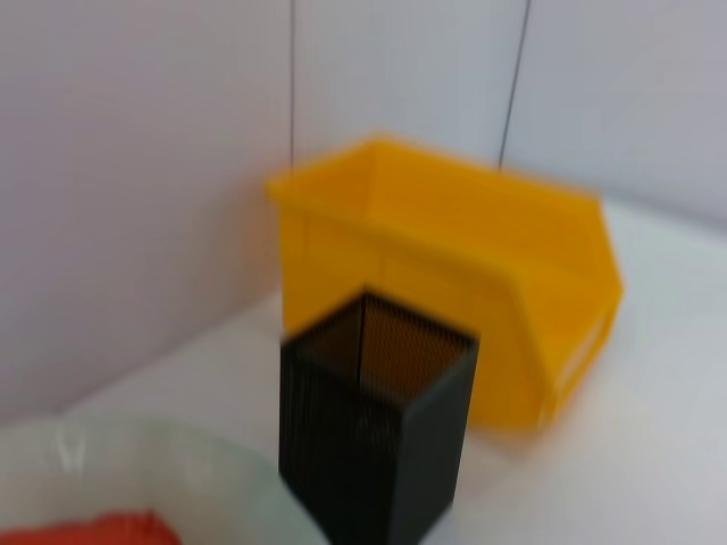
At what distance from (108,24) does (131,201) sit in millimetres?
104

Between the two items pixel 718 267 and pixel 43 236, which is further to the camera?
pixel 718 267

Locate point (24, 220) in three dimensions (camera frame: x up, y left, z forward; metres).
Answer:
(0.029, 0.175, 0.369)

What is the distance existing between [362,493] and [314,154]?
0.308 meters

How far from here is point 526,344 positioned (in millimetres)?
391

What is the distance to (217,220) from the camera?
49.3cm

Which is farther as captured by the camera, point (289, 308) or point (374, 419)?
point (289, 308)

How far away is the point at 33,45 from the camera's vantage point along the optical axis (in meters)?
0.337

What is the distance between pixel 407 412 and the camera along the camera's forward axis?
0.956ft

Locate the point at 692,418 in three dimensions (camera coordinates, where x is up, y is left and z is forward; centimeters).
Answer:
(-9.1, -21.4, 44.5)

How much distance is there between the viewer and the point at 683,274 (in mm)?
599

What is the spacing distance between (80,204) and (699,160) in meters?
0.640

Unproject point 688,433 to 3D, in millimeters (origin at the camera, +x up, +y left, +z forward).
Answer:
(-98, -206, 433)

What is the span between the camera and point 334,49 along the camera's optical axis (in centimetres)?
53.2

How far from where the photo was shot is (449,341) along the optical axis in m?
0.336

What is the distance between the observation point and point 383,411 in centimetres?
29.6

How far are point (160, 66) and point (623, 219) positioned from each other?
1.540ft

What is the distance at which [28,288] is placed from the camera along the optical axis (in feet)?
1.267

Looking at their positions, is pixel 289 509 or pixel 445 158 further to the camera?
pixel 445 158

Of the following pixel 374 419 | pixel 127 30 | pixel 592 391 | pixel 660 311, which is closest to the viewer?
pixel 374 419

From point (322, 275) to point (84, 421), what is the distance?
0.171 m

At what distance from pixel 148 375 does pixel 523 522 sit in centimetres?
24.7

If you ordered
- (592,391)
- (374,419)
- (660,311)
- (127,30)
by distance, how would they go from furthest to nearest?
(660,311), (592,391), (127,30), (374,419)
